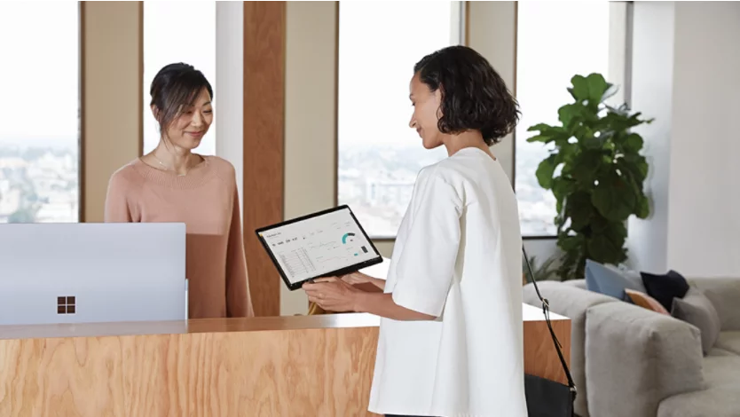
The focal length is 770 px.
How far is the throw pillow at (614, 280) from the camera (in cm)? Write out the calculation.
Endpoints: (584, 269), (637, 289)
Real size ~ 32.9 cm
Size in pixels = sqrt((637 - 584)**2 + (289 - 269)**2) = 57 px
Distance = focal length * real size / size in pixels = 770 * 32.9 / 57 = 444.4 cm
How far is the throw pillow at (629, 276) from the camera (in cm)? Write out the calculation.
Endpoints: (603, 264), (646, 292)
Real size ~ 31.6 cm
Size in pixels = sqrt((646 - 603)**2 + (292 - 264)**2) = 51 px
Distance = focal length * real size / size in pixels = 770 * 31.6 / 51 = 477.1 cm
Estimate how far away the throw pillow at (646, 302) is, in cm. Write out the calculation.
Endpoints: (625, 293), (666, 309)
Real size ~ 24.9 cm
Size in pixels = sqrt((666 - 625)**2 + (309 - 293)**2) = 44 px
Distance = focal length * real size / size in pixels = 770 * 24.9 / 44 = 435.8 cm
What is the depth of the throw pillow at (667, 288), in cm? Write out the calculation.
Endpoints: (640, 272), (673, 301)
Real size ~ 26.9 cm
Size in pixels = sqrt((673 - 640)**2 + (301 - 272)**2) = 44 px
Distance = focal length * real size / size in pixels = 770 * 26.9 / 44 = 470.8 cm
